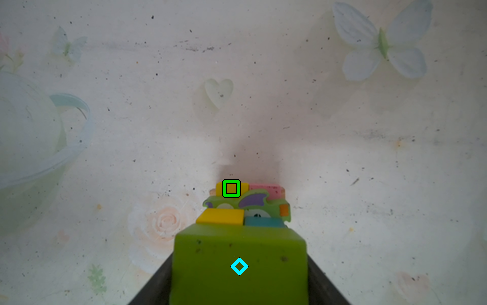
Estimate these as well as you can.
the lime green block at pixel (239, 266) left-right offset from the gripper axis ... 0.1 centimeters right
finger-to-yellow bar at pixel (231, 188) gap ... 6.7 centimeters
